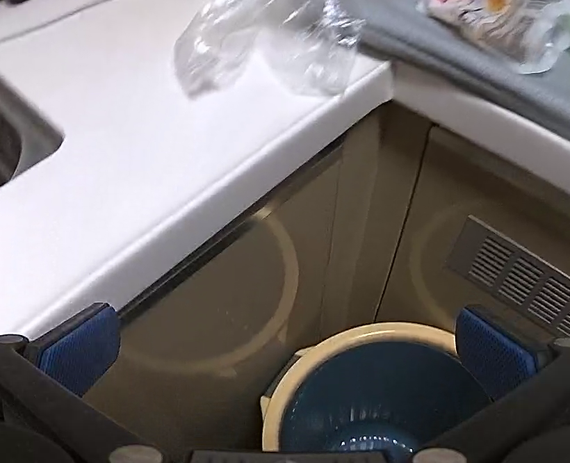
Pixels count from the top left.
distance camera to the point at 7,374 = 3.2 inches
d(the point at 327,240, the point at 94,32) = 12.3 inches
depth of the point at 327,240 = 20.8 inches
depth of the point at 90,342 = 4.9 inches
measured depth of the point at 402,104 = 16.7 inches
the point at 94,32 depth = 17.3 inches
